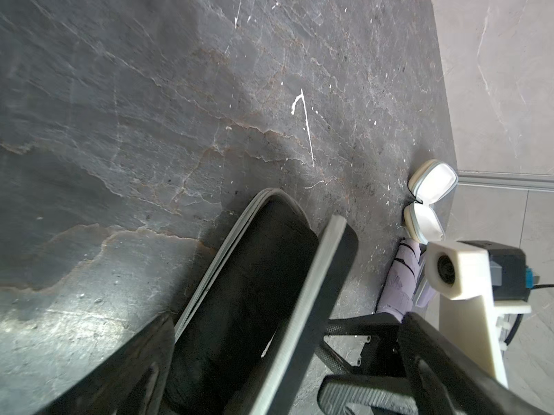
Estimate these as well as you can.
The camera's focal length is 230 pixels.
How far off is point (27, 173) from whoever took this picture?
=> 10.7 centimeters.
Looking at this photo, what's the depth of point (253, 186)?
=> 19.1 centimeters.
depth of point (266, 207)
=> 19.6 centimeters.
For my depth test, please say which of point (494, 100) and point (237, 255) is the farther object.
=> Point (494, 100).
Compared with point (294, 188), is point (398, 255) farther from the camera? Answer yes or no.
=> Yes.
